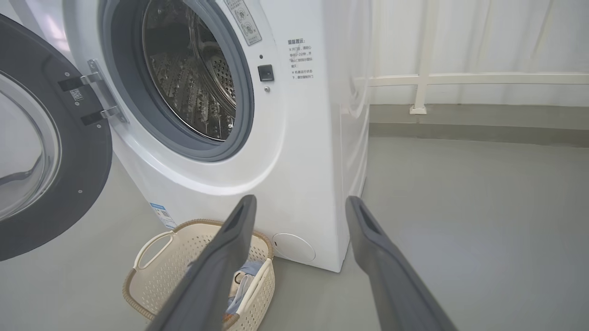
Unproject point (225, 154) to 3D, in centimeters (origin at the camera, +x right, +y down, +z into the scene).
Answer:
(-14.5, -6.4, 47.2)

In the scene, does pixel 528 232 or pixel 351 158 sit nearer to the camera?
pixel 351 158

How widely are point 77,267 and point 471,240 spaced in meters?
1.214

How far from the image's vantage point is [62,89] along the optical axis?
42.6 centimetres

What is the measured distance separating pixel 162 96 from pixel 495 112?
1.359 meters

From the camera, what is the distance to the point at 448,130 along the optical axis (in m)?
0.997

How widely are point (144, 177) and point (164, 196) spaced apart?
7.7 centimetres

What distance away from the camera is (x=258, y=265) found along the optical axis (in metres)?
0.523

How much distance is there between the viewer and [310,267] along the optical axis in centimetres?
60.2

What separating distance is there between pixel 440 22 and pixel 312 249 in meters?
1.118

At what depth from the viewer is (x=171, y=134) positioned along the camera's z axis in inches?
20.98

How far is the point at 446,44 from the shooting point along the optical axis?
0.976 metres

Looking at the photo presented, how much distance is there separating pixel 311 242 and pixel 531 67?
47.08 inches

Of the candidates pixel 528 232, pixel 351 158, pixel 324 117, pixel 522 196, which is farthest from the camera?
pixel 522 196

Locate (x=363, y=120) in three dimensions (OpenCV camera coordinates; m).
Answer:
(0.190, -0.177, 0.621)

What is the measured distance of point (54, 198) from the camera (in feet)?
1.501

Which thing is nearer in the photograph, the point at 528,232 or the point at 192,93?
the point at 528,232

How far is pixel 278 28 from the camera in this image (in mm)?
278

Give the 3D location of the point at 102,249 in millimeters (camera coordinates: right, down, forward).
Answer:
(-682, 230, 776)

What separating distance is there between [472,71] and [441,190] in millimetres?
658

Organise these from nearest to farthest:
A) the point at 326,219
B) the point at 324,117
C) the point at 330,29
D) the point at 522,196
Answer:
1. the point at 330,29
2. the point at 324,117
3. the point at 326,219
4. the point at 522,196

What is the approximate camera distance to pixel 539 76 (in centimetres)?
87.9

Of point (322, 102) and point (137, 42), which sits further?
point (137, 42)
